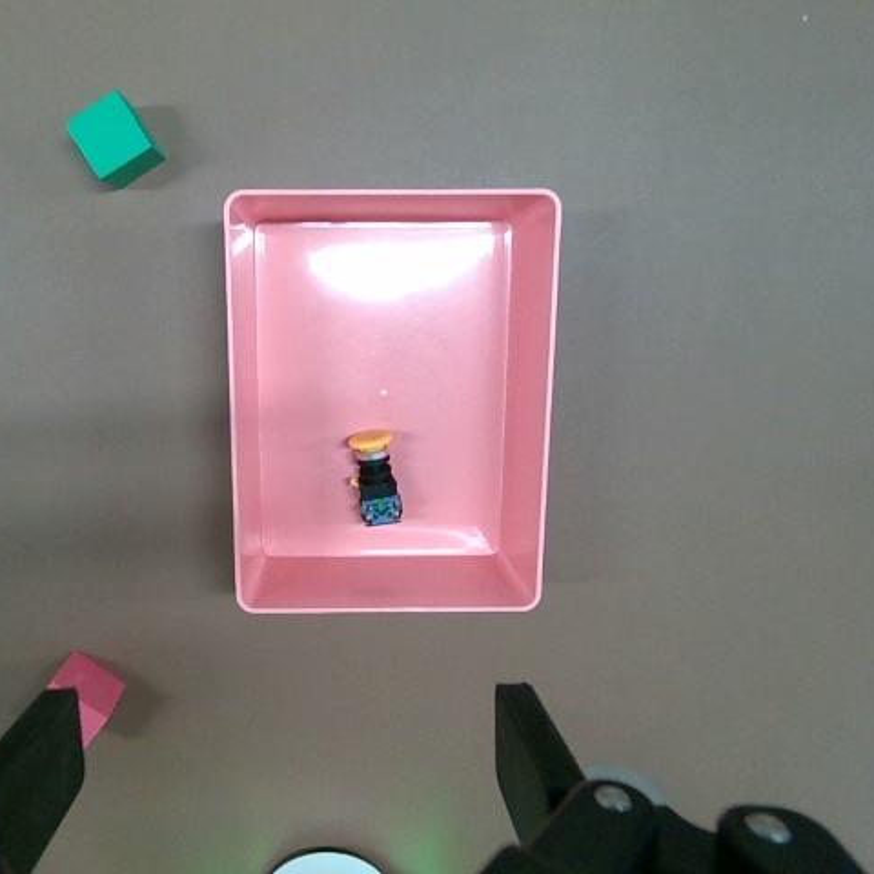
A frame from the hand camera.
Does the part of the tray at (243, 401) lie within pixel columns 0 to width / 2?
Yes
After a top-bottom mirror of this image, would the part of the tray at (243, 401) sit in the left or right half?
Left
